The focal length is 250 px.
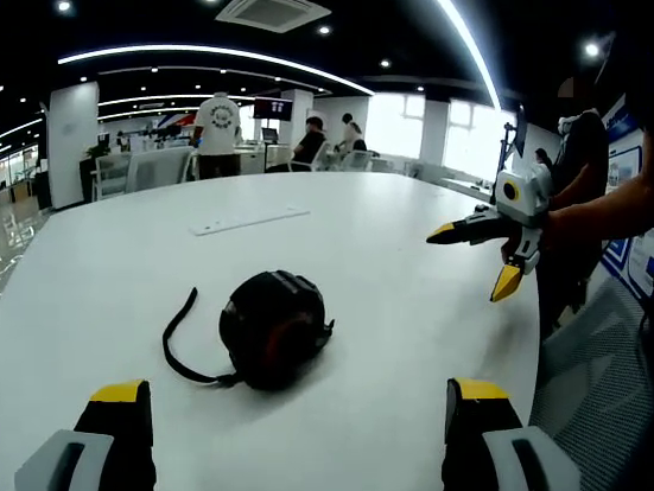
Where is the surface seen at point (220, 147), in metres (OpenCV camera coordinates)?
(-1.201, -1.138, 2.557)

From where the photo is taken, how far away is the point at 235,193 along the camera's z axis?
72.4cm

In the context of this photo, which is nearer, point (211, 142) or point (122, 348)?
point (122, 348)

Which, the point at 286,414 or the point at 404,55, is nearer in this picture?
the point at 286,414

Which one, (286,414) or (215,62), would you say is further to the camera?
(215,62)

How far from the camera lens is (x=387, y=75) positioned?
4.72m

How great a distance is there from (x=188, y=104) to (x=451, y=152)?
655.2 cm

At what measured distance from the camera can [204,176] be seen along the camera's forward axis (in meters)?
2.65

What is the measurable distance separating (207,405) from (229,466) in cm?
5.5

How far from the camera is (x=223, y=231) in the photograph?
0.45 m

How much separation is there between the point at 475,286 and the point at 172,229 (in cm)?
56.8

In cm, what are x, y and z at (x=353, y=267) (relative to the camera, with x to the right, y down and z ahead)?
(3.9, 3.3, 37.7)

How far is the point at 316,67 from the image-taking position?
441.9cm

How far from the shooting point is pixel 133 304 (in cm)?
23.0

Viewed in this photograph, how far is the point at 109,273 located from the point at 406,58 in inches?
216.28

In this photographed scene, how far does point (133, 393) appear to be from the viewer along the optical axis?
0.06 metres

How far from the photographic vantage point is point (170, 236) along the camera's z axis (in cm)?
40.6

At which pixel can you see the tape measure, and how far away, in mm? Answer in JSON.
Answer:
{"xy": [273, 326], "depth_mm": 154}
